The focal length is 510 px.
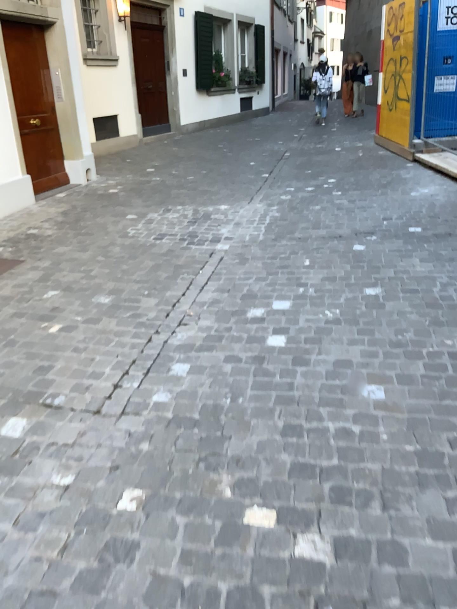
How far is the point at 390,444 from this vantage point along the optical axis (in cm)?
184

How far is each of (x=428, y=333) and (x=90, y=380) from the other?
5.52ft

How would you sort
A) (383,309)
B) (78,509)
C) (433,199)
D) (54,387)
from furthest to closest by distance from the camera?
(433,199)
(383,309)
(54,387)
(78,509)

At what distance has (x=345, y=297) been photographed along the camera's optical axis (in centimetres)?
305

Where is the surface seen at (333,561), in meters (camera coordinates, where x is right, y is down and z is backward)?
(0.29, 0.73, -1.42)

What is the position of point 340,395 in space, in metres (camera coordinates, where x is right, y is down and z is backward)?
(0.48, 0.41, -2.15)

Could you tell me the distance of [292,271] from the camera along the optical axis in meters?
3.53

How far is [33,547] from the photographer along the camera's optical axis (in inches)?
60.5

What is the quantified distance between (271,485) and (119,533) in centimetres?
51

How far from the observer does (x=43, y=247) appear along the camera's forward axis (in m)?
4.29

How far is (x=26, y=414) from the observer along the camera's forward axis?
216 cm

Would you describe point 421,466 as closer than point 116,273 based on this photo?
Yes

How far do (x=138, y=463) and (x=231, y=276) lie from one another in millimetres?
1873

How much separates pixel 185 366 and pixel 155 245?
1962 millimetres

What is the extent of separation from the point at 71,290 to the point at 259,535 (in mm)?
2332

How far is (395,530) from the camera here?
150cm

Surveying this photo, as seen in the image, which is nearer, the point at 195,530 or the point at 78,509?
the point at 195,530

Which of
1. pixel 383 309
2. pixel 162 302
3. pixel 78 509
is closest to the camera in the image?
pixel 78 509

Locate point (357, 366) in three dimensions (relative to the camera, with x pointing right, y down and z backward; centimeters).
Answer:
(60, 32, -235)

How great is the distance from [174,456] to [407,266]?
7.36ft

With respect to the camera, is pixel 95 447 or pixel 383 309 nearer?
pixel 95 447

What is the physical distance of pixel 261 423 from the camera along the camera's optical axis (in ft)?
6.62

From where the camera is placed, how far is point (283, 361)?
96.0 inches
